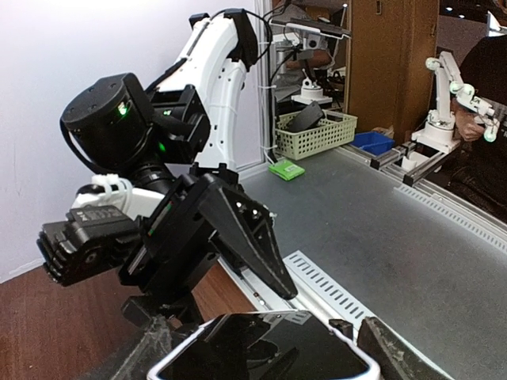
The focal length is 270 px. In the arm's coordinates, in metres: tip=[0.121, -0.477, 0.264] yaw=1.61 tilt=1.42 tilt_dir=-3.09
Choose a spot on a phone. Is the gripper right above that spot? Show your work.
Phone: at (265, 352)
Going straight down, the gripper lands at: (263, 336)
Gap right in the picture ≈ 0.002 m
Gap up in the picture ≈ -0.012 m
Picture right, in the arm's axes = (cos(yaw), sin(yaw)) = (cos(1.61), sin(1.61)) = (-0.039, 0.999)
Picture up, in the arm's axes = (-sin(yaw), cos(yaw)) = (-0.999, -0.039)
Move = gap right · picture right + gap up · picture up = 0.002 · (-0.039, 0.999) + (-0.012) · (-0.999, -0.039) = (0.012, 0.002) m
New position = tip + move = (0.121, -0.477) + (0.012, 0.002) = (0.133, -0.475) m
Distance to move = √(0.012² + 0.002²) = 0.012 m
Lined up (within 0.02 m)? 0.012 < 0.02, so yes
